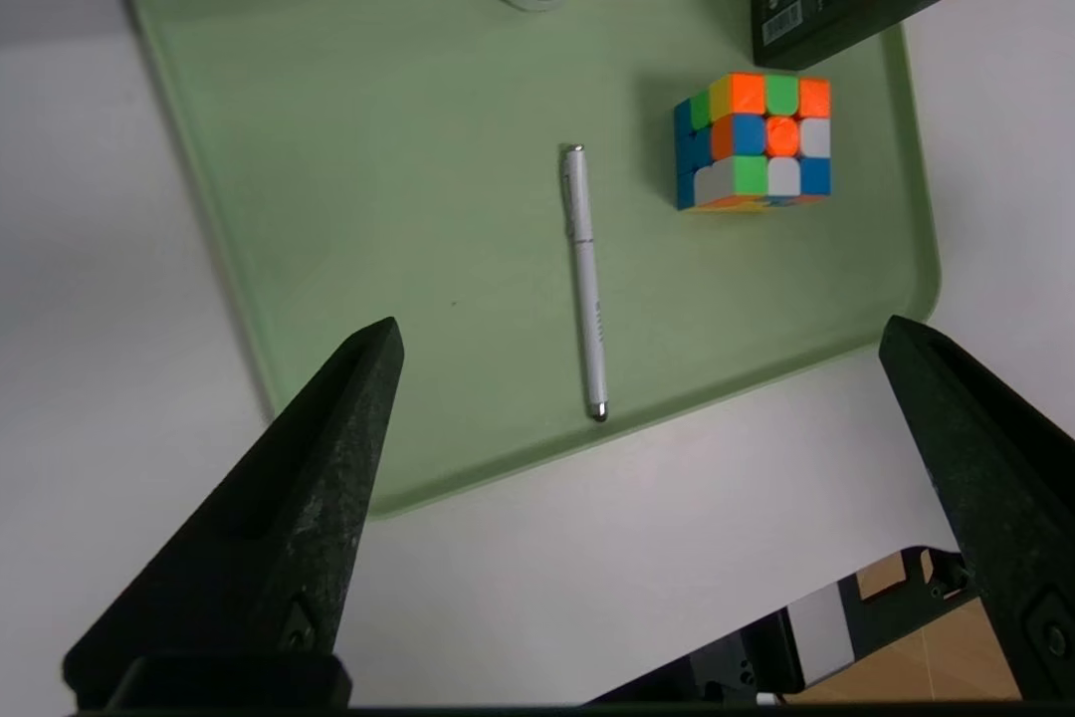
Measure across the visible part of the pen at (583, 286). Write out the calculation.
True size ≈ 14.1 cm
Edge pixels: (570, 145), (597, 421)
Apparent size = sqrt((597 - 570)^2 + (421 - 145)^2) = 277 px
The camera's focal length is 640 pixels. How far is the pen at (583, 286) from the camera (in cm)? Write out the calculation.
Distance from the camera = focal length * true size / apparent size = 640 * 14.1 / 277 = 32.6 cm
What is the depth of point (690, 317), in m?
0.353
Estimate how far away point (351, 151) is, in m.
0.291
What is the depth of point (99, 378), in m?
0.267
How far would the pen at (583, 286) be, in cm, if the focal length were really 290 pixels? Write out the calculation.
Distance from the camera = focal length * true size / apparent size = 290 * 14.1 / 277 = 14.8 cm
